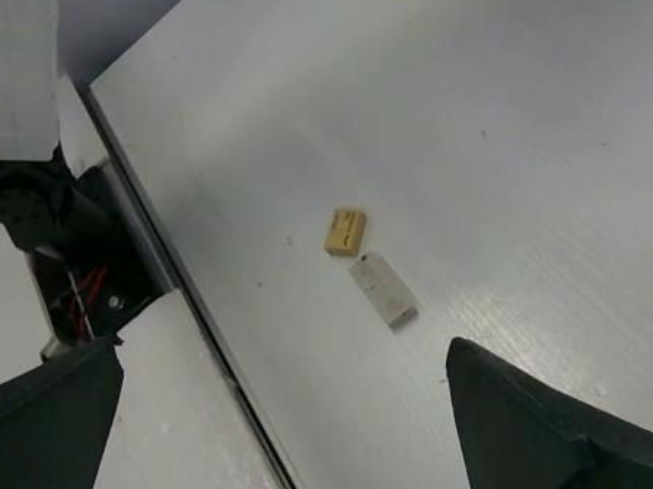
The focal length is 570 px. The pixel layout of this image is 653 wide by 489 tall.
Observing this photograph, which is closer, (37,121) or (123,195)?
(37,121)

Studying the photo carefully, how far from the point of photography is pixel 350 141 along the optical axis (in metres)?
0.46

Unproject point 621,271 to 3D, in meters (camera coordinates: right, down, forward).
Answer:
(0.166, 0.015, 0.326)

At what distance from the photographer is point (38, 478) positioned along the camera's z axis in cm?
10.0

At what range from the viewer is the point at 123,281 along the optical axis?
484mm

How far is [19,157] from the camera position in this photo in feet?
1.29

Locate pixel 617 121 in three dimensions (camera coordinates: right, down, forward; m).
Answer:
(0.183, -0.077, 0.370)

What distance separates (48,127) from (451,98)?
28.9cm

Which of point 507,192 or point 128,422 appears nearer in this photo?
point 507,192

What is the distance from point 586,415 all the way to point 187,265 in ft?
1.36

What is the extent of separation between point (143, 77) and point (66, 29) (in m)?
0.13

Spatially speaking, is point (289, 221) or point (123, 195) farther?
point (123, 195)

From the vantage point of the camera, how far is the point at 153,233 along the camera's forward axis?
1.677ft

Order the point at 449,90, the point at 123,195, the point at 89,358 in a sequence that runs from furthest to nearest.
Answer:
the point at 123,195, the point at 449,90, the point at 89,358

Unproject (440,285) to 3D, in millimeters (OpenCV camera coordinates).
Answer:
(73, 27, 369)

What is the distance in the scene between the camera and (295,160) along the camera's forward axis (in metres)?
0.48

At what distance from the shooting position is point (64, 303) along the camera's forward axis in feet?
1.66

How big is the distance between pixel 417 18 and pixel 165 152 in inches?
10.36

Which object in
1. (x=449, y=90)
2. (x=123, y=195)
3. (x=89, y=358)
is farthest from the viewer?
(x=123, y=195)

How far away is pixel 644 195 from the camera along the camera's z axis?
34.1 cm

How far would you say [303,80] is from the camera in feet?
1.70

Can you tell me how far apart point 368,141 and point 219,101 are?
183 mm

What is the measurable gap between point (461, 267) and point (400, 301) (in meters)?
0.04
